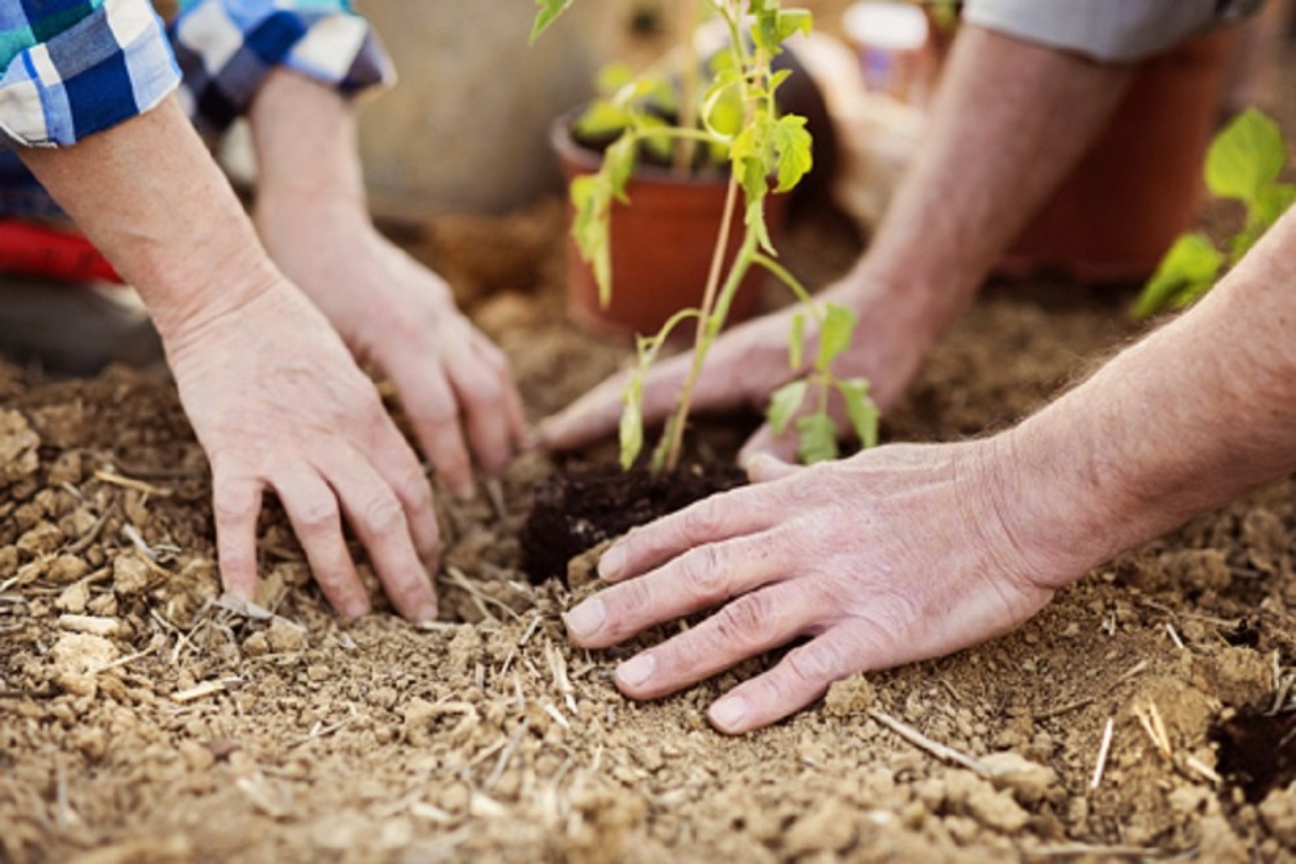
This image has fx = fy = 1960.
> How far from the camera would you say the dark potting soil clump located at (607, 509) is? Reply in plain English.
In this image, the depth of the dark potting soil clump located at (607, 509) is roughly 76.1 centimeters.
> From this vantage point, how far off is the plant stem located at (703, 329)? Reply in plain English.
The estimated depth of the plant stem located at (703, 329) from the camera is 76.3 centimeters.
> what depth is pixel (245, 472) at
Reply in plain English.
The camera depth at pixel (245, 472) is 71.8 centimeters.
> Hey, which is nearer the camera, pixel (956, 463) or pixel (761, 366)? Reply in plain English.
Comparing pixel (956, 463) and pixel (761, 366), the smaller distance from the camera belongs to pixel (956, 463).
> is the camera less than 50 centimeters away from pixel (13, 455)
No.
